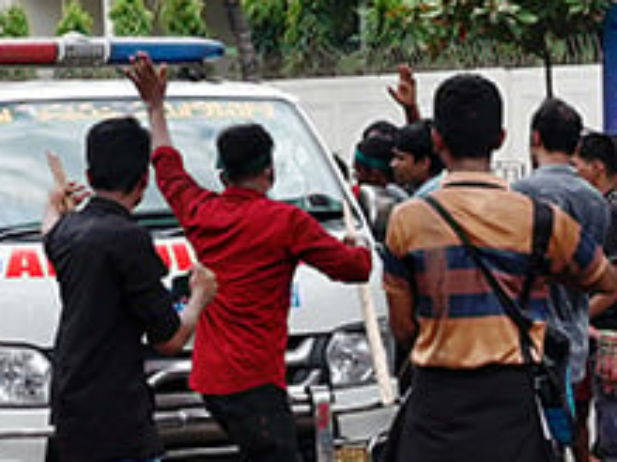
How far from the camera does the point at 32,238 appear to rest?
7183 mm

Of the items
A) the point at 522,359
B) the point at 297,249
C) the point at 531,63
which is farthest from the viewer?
the point at 531,63

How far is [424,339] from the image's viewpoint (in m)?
5.18

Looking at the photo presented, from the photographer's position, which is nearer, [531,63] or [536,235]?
[536,235]

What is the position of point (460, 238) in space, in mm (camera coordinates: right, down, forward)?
(429, 20, 5110)

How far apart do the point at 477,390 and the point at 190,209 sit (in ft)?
4.98

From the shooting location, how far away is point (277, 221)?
6167 millimetres

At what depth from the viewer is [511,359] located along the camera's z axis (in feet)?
16.7

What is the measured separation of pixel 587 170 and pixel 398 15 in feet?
50.6

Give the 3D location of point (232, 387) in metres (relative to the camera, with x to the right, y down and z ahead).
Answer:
(-0.26, 0.54, 6.27)

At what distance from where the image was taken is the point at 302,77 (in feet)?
107

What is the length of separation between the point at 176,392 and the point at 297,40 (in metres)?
29.1

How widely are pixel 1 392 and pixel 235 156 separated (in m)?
1.35

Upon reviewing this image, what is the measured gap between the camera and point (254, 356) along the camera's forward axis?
6254 mm

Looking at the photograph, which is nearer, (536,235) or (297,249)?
(536,235)

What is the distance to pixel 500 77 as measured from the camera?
28.5 m

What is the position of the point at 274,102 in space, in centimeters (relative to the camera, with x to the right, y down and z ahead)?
(-15, -58, 822)

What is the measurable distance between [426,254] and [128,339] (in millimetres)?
956

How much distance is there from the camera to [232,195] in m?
6.22

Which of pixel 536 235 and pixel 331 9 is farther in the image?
pixel 331 9

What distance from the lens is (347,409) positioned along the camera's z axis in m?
7.10

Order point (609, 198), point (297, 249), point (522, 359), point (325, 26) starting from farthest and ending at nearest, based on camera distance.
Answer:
1. point (325, 26)
2. point (609, 198)
3. point (297, 249)
4. point (522, 359)

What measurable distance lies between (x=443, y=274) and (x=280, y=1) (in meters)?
32.4
